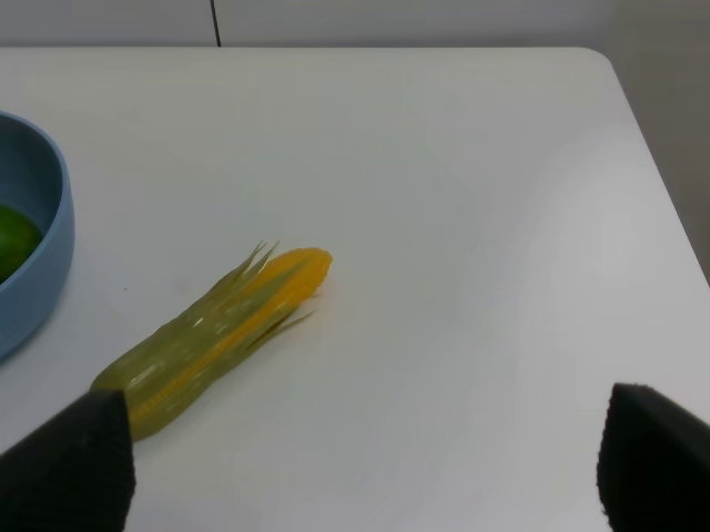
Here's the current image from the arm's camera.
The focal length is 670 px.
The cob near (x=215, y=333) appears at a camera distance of 0.415 m.
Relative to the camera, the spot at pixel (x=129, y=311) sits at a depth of 0.473 m.
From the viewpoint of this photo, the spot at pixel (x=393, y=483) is 0.397 m away.
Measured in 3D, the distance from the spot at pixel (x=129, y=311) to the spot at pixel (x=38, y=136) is 0.129 m.
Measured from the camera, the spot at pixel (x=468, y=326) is 0.472 m away.
